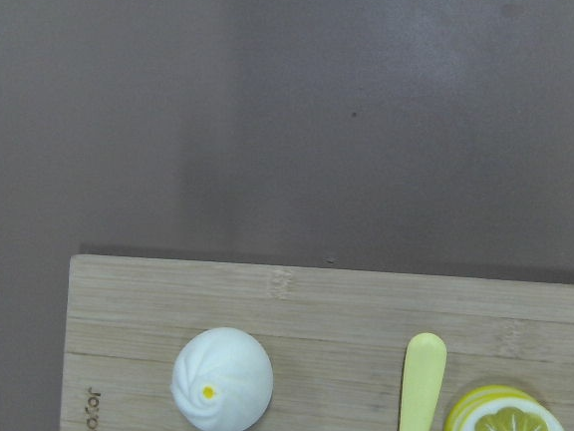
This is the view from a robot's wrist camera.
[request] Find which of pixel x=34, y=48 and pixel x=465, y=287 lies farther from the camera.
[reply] pixel x=34, y=48
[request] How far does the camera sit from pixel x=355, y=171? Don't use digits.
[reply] twelve inches
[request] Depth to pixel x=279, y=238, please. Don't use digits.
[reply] twelve inches
